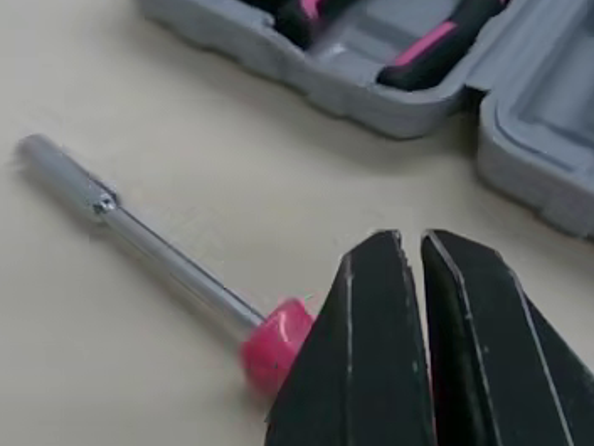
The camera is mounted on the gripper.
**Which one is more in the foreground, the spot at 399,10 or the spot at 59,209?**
The spot at 59,209.

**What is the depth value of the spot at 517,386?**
59mm.

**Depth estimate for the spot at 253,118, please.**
204mm.

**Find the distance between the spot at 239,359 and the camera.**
155mm.

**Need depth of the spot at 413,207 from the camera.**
176mm.

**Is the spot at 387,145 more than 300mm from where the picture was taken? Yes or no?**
No.

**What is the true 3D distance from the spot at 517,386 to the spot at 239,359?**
103mm.

